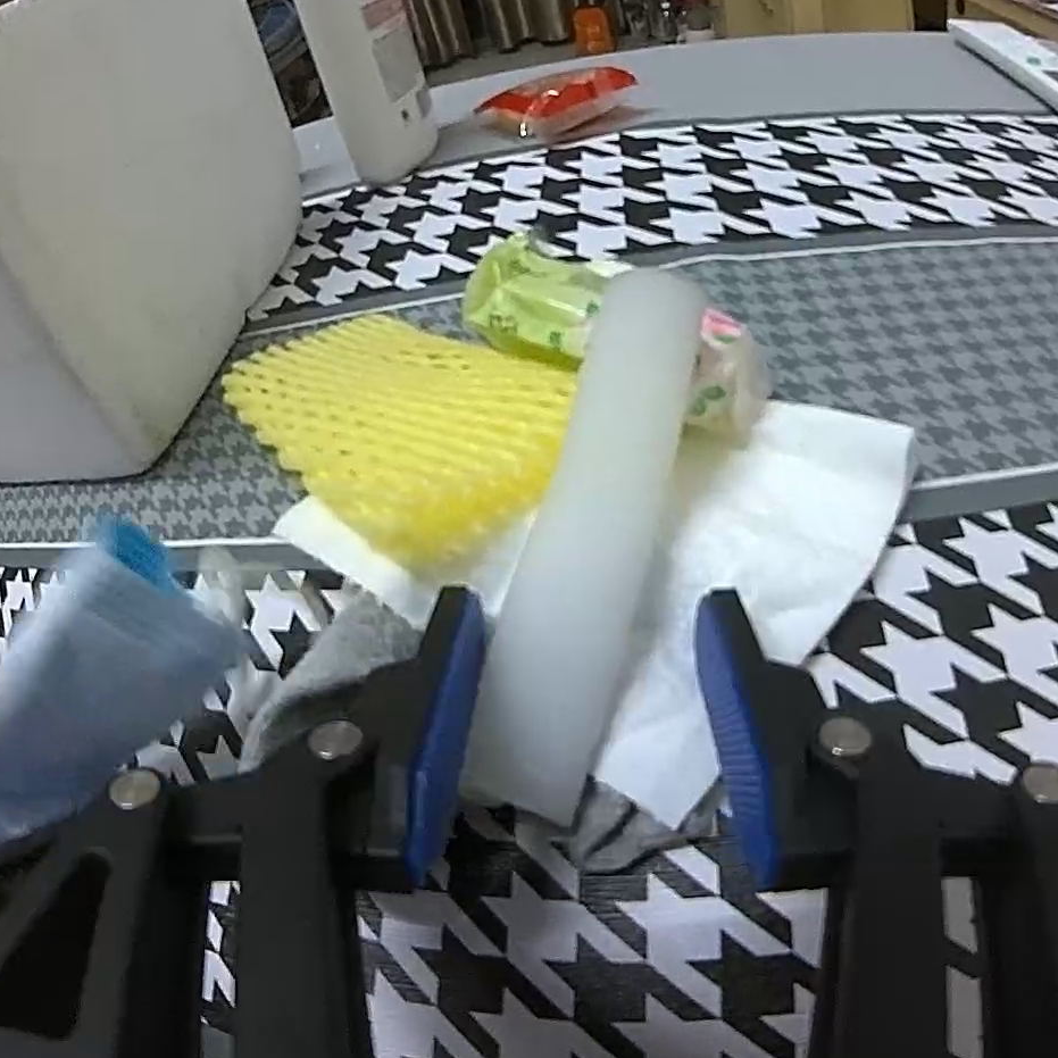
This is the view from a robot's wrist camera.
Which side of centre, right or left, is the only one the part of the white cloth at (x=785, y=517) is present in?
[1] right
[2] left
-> [1] right
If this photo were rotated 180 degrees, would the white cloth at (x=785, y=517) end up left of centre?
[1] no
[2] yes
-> [2] yes
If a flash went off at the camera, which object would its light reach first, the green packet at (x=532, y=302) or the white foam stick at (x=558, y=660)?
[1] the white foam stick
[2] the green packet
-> [1] the white foam stick
